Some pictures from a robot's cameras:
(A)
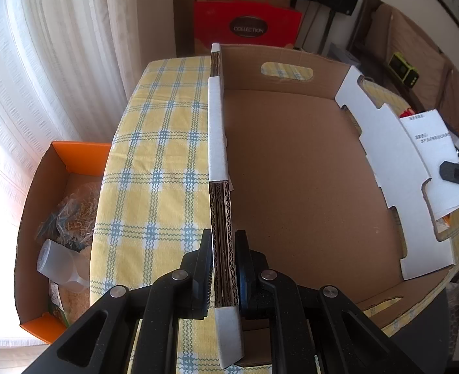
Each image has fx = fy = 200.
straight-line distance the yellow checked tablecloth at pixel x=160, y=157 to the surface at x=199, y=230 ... 2.9 inches.
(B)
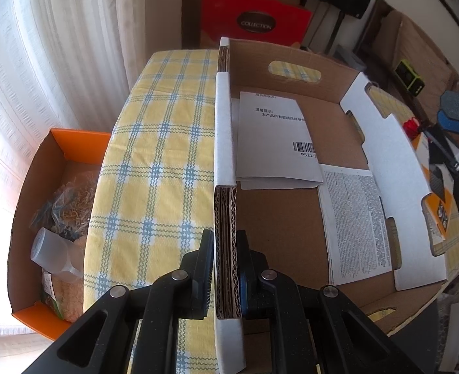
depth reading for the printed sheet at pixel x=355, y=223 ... 5.8 inches.
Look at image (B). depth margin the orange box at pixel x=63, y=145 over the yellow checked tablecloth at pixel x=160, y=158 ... 3.2 inches.
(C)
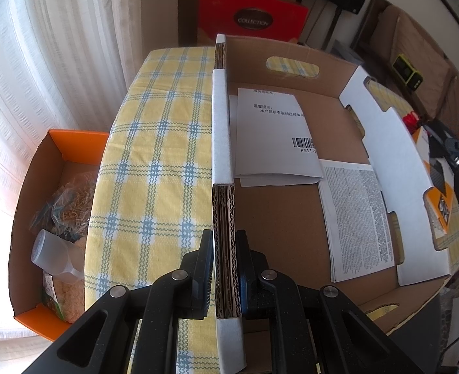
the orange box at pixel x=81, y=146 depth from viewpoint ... 9.7 inches.
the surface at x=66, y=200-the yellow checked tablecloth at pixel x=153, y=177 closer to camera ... The yellow checked tablecloth at pixel x=153, y=177.
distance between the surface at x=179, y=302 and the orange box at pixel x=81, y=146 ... 11.7 inches.
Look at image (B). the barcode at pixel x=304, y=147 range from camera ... 6.8 inches.
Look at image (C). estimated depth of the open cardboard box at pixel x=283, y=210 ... 5.7 inches.
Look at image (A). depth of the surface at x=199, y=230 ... 5.6 inches.
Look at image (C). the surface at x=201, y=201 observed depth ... 5.8 inches.
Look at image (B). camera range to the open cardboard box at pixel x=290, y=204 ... 5.9 inches.
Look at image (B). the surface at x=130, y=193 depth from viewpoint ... 5.7 inches.
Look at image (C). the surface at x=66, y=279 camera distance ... 7.5 inches.
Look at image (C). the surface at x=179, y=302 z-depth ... 2.6 inches.
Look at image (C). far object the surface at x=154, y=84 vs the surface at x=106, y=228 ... The surface at x=154, y=84.
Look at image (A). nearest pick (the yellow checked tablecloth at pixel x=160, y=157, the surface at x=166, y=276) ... The surface at x=166, y=276.
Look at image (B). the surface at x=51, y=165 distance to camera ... 9.0 inches.
